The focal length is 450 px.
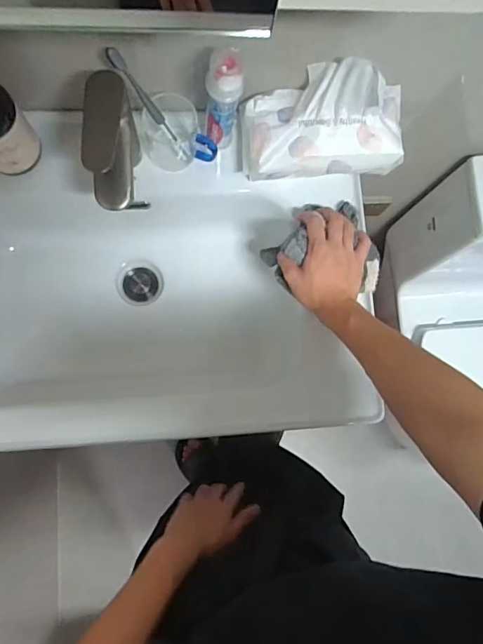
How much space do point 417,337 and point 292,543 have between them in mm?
733

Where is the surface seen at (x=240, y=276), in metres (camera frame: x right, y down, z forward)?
(-0.002, -0.080, 0.785)

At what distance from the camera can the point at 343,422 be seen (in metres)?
0.64

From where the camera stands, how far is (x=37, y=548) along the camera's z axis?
4.166ft

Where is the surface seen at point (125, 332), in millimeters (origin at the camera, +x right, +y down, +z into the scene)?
(-200, 19, 776)

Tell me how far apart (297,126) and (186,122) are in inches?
6.67

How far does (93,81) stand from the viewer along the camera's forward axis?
0.48 metres

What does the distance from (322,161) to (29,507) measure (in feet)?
4.00

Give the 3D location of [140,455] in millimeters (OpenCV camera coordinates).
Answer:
(-310, 411, 1389)

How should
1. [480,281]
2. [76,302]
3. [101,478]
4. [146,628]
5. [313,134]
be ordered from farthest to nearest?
[101,478], [480,281], [76,302], [313,134], [146,628]

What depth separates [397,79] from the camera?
980mm

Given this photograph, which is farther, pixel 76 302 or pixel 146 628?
pixel 76 302

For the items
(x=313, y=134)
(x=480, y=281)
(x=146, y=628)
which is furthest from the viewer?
(x=480, y=281)

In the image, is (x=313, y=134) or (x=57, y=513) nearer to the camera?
(x=313, y=134)

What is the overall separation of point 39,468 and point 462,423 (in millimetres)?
1273

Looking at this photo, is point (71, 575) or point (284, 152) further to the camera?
point (71, 575)

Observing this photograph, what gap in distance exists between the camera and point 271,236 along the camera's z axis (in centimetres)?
75.6

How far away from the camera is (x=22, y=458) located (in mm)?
1270

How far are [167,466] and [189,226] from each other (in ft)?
2.91

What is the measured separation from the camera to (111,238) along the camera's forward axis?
2.485 feet

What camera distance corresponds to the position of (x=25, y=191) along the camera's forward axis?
679 millimetres

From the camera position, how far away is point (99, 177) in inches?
20.48

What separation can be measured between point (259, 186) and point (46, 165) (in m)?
0.33
